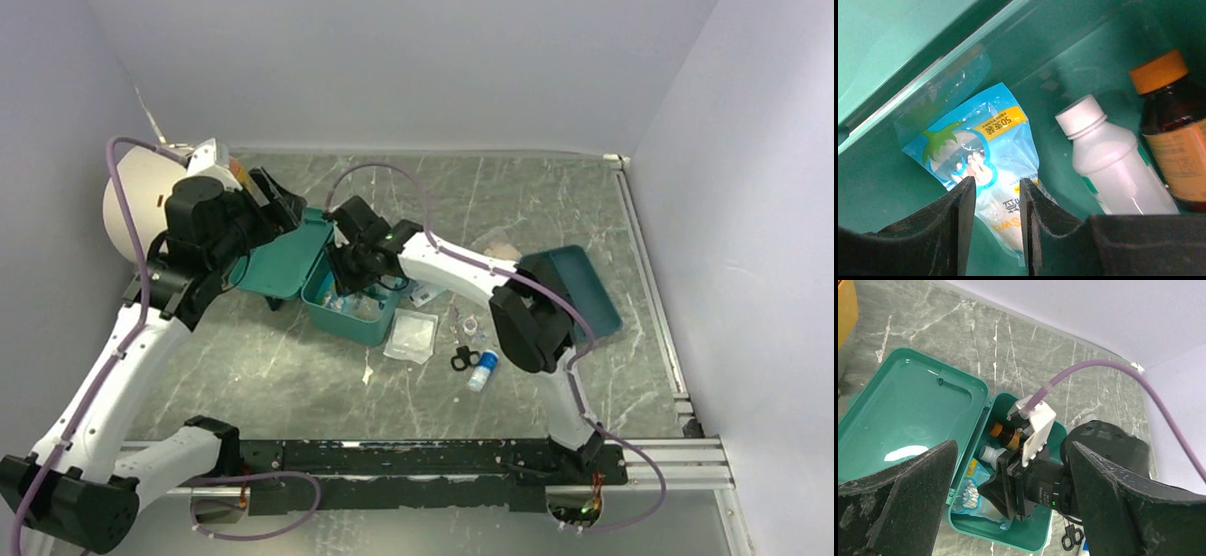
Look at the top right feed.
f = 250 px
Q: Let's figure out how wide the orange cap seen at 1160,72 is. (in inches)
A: 0.6 inches
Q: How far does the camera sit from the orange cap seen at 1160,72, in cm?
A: 14.2 centimeters
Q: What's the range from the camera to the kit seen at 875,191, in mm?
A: 157 millimeters
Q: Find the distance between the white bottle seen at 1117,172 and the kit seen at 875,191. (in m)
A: 0.153 meters
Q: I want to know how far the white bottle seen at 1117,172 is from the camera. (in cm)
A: 15.6 centimeters
